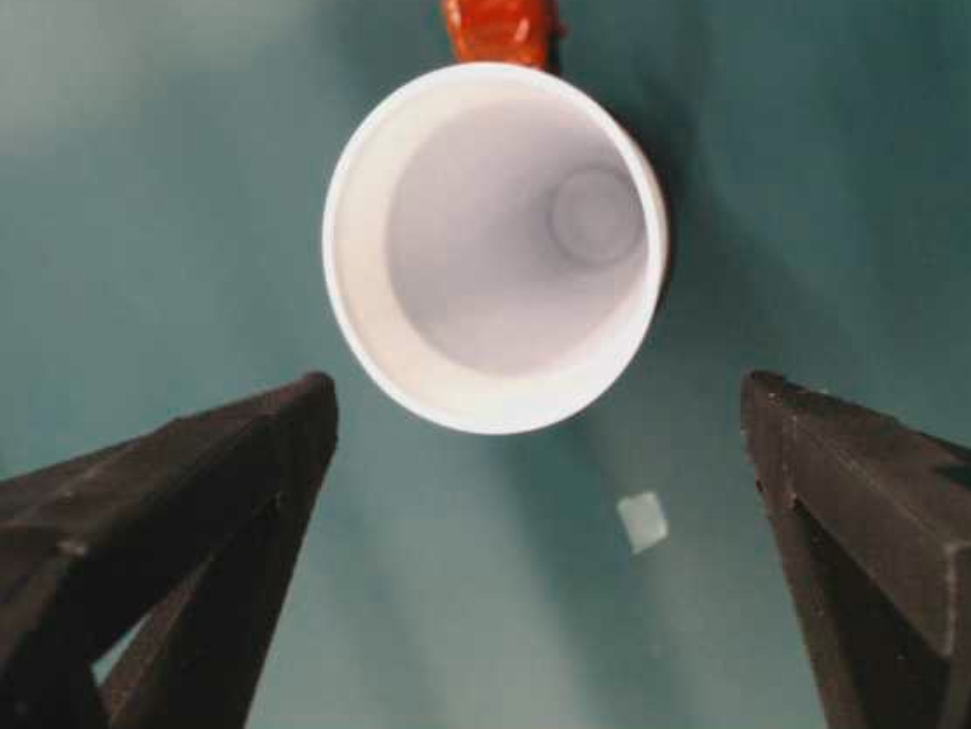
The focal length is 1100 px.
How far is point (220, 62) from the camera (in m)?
0.322
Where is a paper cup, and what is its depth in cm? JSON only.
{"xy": [498, 247], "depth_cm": 29.9}
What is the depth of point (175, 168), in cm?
33.0
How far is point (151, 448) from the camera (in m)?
0.087
